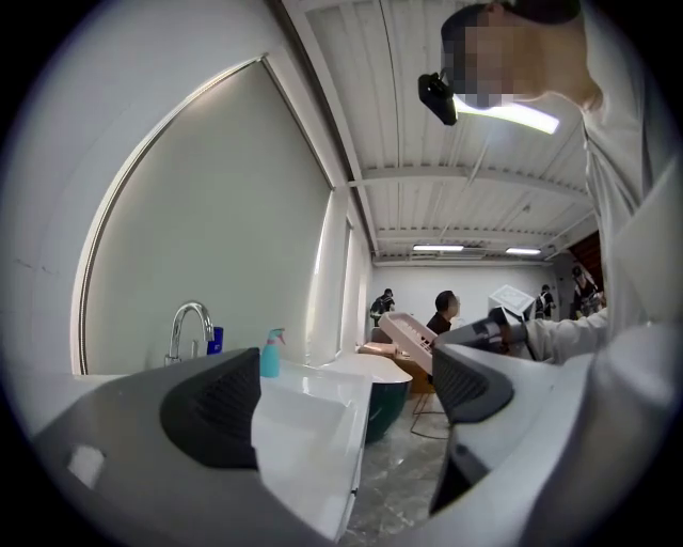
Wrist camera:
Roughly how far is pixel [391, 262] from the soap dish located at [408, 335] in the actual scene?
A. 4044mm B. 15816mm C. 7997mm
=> A.
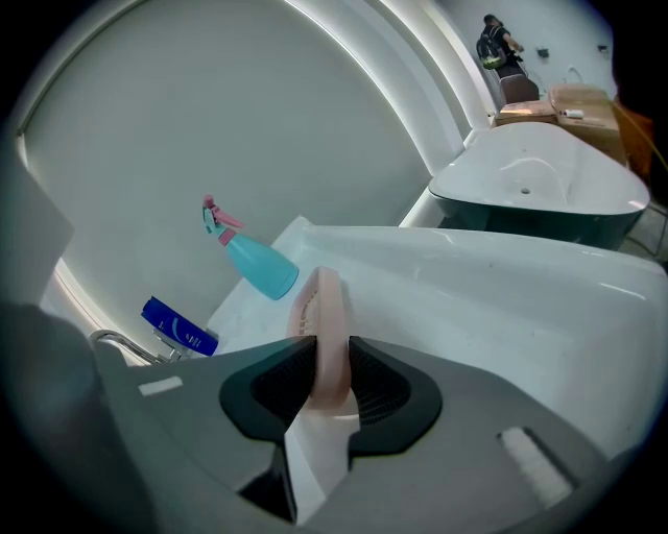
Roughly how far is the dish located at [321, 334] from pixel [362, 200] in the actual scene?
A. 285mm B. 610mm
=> B.
